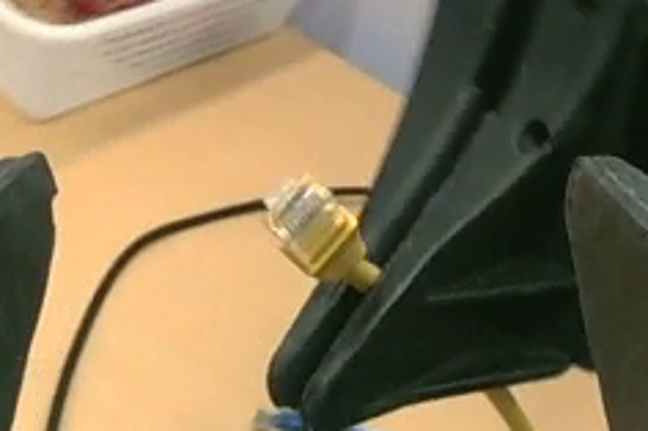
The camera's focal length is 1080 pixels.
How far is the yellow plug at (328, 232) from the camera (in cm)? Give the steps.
Actual size ≈ 1.3 cm
Edges: (298, 264), (350, 211)
Size in the image = √((350 − 298)² + (264 − 211)²) = 74 px
Depth = focal length × actual size ÷ size in the image = 1080 × 1.3 ÷ 74 = 19.0 cm
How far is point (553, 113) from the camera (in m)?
0.240
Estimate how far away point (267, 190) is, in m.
0.769
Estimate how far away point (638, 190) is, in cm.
12.6
